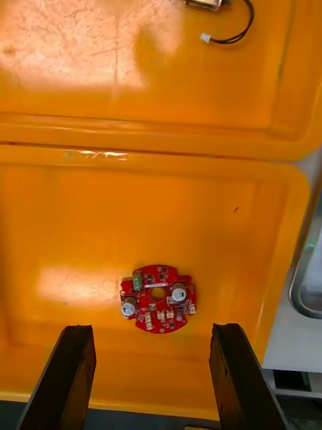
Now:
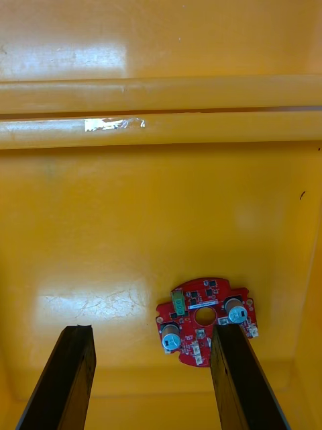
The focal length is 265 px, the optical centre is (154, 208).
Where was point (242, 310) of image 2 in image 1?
[182, 292]
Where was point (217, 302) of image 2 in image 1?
[166, 284]
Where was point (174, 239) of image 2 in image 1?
[136, 233]
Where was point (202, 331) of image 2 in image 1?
[154, 305]
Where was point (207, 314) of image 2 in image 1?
[159, 293]
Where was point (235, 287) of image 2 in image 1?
[182, 275]
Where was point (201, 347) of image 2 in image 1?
[152, 317]
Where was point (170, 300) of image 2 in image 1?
[131, 279]
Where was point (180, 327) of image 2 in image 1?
[137, 300]
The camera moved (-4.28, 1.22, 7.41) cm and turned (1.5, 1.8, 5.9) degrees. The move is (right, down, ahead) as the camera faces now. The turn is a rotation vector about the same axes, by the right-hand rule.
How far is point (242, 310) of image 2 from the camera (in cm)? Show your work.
In image 1: (182, 292)
Lens distortion: small
Without the rotation = (182, 292) rotated by (-1.5, -1.8, -5.9) degrees = (183, 296)
Disparity in x = 183 − 242 = -59 px
Pixels from centre = 183 − 154 = 29 px
Depth = (focal length × move right − pixels from centre × move ahead) ÷ disparity = (265 × (-4.28) − 29 × 7.41) ÷ (-59) = (-1134.2 − 214.89) ÷ (-59) = -1349.09 ÷ (-59) = 22.9 cm
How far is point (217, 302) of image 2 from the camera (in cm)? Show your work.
In image 1: (166, 284)
Lens distortion: small
Without the rotation = (166, 284) rotated by (-1.5, -1.8, -5.9) degrees = (166, 290)
Disparity in x = 166 − 217 = -51 px
Pixels from centre = 166 − 154 = 12 px
Depth = (focal length × move right − pixels from centre × move ahead) ÷ disparity = (265 × (-4.28) − 12 × 7.41) ÷ (-51) = (-1134.2 − 88.92) ÷ (-51) = -1223.12 ÷ (-51) = 24.0 cm
